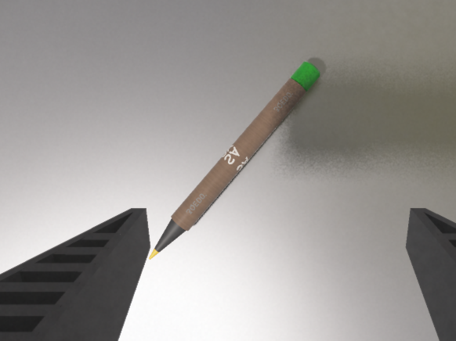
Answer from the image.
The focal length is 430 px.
In the hand cam, gripper up or down to aim squarely at the spot at (329, 287)?
down

Where's the pen located at (238, 154) relative to the claw, left or right?
left

how far forward must the claw go to be level with the pen located at (238, 154)
74 millimeters

Does the spot at (329, 287) appear on the left or right relative to the tool tip?
right

lateral offset of the spot at (186, 109) from the gripper fingers?
42 millimeters left

How far must the end effector move forward until its tips are level with the spot at (329, 287)?
53 millimeters

How much further along its pointing direction must the tool tip go to reach the level of the spot at (186, 109)?
94 millimeters

